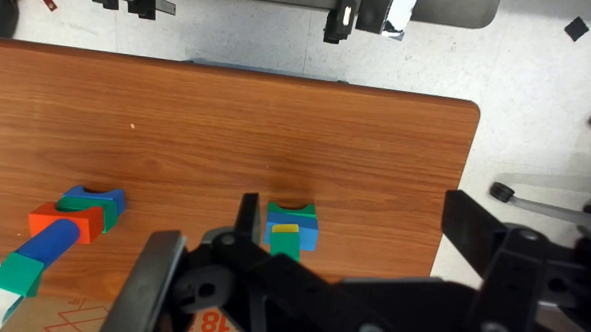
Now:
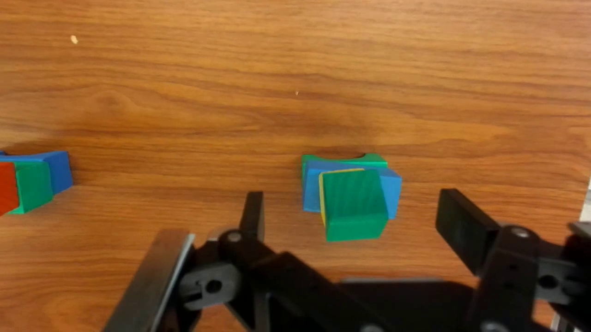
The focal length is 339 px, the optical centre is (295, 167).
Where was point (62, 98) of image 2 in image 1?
[122, 158]
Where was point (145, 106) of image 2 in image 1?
[173, 167]
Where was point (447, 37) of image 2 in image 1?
[359, 142]
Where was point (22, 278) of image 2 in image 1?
[88, 261]
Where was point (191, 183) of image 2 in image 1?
[199, 213]
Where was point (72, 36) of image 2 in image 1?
[131, 124]
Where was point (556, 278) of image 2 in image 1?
on the gripper
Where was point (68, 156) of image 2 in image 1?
[123, 191]
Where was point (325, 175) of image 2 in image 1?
[272, 234]
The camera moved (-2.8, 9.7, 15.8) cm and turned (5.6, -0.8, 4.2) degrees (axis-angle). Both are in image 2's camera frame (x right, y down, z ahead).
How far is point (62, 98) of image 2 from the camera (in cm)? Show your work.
Match in image 1: (122, 158)
Lens distortion: small
With the camera's turn undone = (122, 158) rotated by (-5.6, 0.8, -4.2) degrees = (128, 204)
Disparity in y = 204 − 98 = 106 px
Pixels from centre = 204 − 167 = 37 px
Depth = (focal length × move down − pixels from centre × move ahead) ÷ disparity = (339 × 9.7 − 37 × 15.8) ÷ 106 = (3288.3 − 584.6) ÷ 106 = 2703.7 ÷ 106 = 25.5 cm
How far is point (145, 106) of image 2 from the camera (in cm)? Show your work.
Match in image 1: (173, 167)
Lens distortion: small
With the camera's turn undone = (173, 167) rotated by (-5.6, 0.8, -4.2) degrees = (179, 209)
Disparity in y = 209 − 106 = 103 px
Pixels from centre = 209 − 167 = 42 px
Depth = (focal length × move down − pixels from centre × move ahead) ÷ disparity = (339 × 9.7 − 42 × 15.8) ÷ 103 = (3288.3 − 663.6) ÷ 103 = 2624.7 ÷ 103 = 25.5 cm
